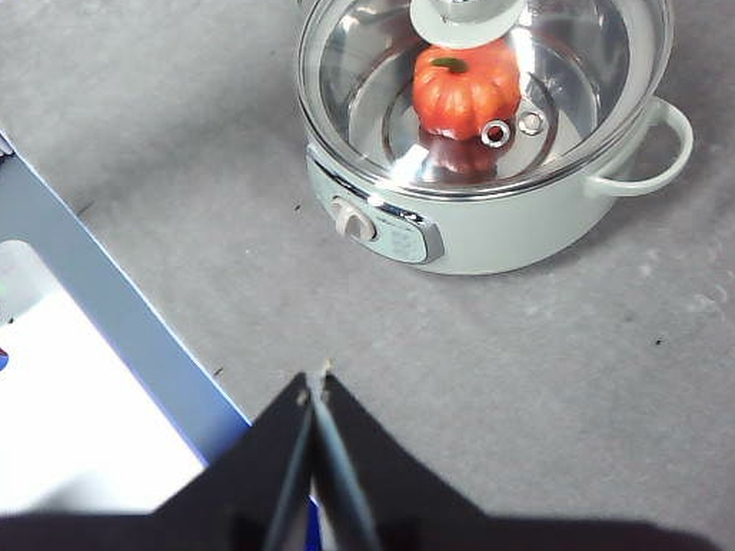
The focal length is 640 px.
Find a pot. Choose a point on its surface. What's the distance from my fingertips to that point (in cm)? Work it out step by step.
Where the fingertips would meet: at (314, 388), depth ≈ 13.4 cm
Pot: at (489, 229), depth ≈ 41.7 cm
Ahead = object depth - fingertip depth = 41.7 - 13.4 = 28.3 cm
Right of the fingertips ≈ 11.3 cm
Down from the fingertips ≈ -4.8 cm
Total distance = sqrt(ahead^2 + right^2 + down^2) = sqrt(28.3^2 + 11.3^2 + (-4.8)^2) = 30.8 cm
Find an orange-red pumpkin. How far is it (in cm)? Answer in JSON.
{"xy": [468, 86], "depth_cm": 45.9}
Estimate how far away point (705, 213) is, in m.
0.49
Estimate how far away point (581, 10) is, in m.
0.47
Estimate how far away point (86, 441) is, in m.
0.52
